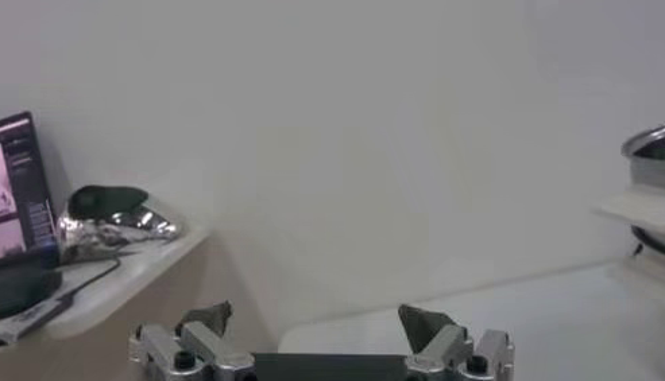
Query: How far into the scene is point (572, 276), counting from the camera, in centimeters? Tell me briefly.
Result: Looking through the camera, point (572, 276) is about 67.1 centimeters away.
Query: How far into the scene is point (530, 245), counting from the camera, in centimeters? Tell me briefly.
Result: Looking through the camera, point (530, 245) is about 69.6 centimeters away.
Query: How far into the scene is point (548, 376), counting from the camera, in centimeters? Tell me briefly.
Result: Looking through the camera, point (548, 376) is about 47.5 centimeters away.
Query: How far into the scene is point (389, 225), counting from the camera, in centimeters? Tell me briefly.
Result: Looking through the camera, point (389, 225) is about 70.8 centimeters away.
Query: How far into the scene is point (16, 39), counting from the camera, in centimeters? Tell me briefly.
Result: Looking through the camera, point (16, 39) is about 69.7 centimeters away.
Query: How far into the scene is point (586, 111), counting from the camera, in centimeters? Tell me briefly.
Result: Looking through the camera, point (586, 111) is about 65.9 centimeters away.
